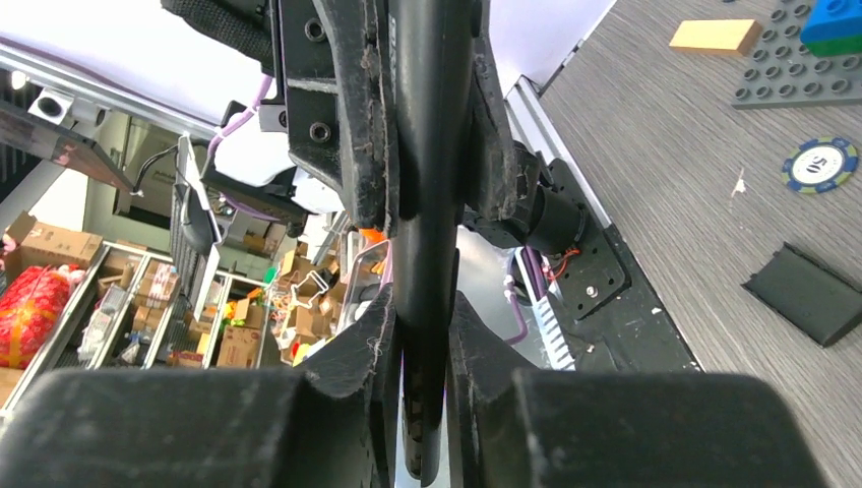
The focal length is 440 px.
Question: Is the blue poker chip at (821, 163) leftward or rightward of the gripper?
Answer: I'd say right.

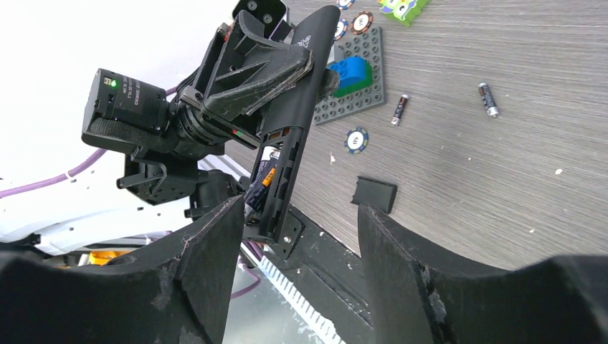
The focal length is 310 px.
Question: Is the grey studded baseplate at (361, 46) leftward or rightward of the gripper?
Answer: I'd say right.

